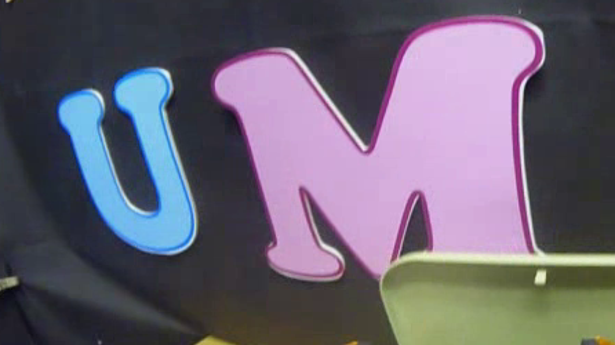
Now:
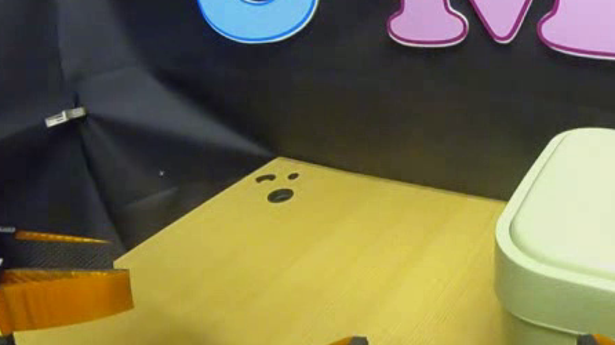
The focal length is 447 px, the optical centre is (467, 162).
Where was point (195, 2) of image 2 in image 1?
[91, 201]
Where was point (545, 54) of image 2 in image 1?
hidden
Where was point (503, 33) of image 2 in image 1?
[381, 272]
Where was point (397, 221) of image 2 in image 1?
out of view
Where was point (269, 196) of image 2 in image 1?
out of view
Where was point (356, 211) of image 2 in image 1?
out of view
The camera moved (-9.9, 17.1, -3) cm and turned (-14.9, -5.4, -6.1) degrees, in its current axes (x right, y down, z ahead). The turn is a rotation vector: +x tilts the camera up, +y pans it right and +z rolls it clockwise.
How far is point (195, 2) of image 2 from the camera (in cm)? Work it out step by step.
Same point in image 1: (91, 201)
Lens distortion: too large to triangulate
Depth ≈ 64.8 cm
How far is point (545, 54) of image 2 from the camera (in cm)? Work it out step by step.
Same point in image 1: hidden, so can't triangulate
Depth ≈ 52.5 cm
